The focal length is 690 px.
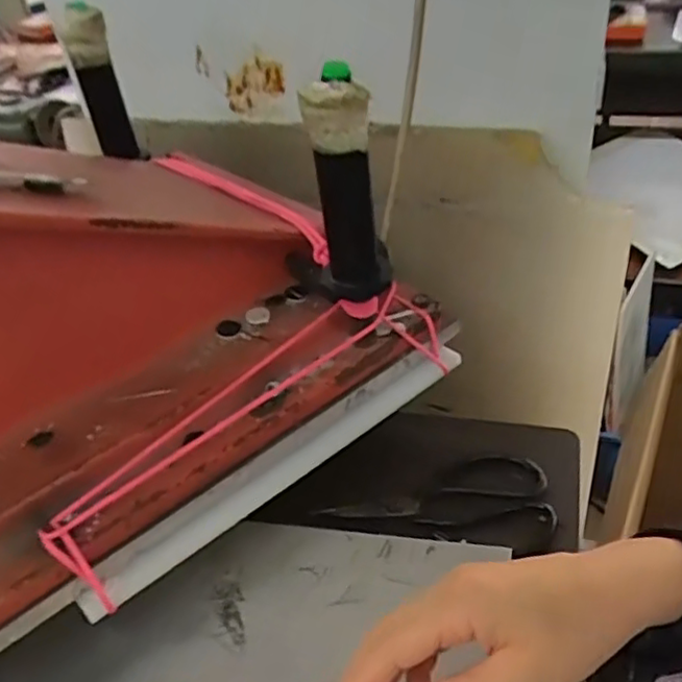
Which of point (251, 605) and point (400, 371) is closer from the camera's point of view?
point (251, 605)

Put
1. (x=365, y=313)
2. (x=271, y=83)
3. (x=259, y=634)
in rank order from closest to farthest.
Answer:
1. (x=259, y=634)
2. (x=365, y=313)
3. (x=271, y=83)

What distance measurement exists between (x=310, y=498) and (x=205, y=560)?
91mm

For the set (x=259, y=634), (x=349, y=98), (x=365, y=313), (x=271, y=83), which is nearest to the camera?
(x=349, y=98)

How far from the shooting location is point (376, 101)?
2.189 feet

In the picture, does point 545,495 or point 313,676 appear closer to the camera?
point 313,676

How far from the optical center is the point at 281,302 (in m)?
0.520

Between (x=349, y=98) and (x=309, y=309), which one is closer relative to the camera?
(x=349, y=98)

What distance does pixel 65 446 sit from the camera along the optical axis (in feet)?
1.394

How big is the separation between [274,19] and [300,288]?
0.891 feet

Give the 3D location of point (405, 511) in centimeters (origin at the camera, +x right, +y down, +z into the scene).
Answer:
(5.0, 13.2, 52.2)

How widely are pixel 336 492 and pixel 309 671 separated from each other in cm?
15.1

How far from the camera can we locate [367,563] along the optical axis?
1.499ft

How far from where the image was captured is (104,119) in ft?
2.112

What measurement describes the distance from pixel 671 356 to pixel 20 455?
1.071 metres

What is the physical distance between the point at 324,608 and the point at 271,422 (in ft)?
0.412

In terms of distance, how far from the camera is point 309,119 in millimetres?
402

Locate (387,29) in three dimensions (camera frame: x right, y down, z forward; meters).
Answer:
(0.037, -0.237, 0.551)

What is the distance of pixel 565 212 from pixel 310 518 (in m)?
0.445

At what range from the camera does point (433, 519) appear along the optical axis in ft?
1.687

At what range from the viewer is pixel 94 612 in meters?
0.390

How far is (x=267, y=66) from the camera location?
69.7 centimetres

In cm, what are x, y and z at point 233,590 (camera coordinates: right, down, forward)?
(-7.2, 16.7, 45.5)
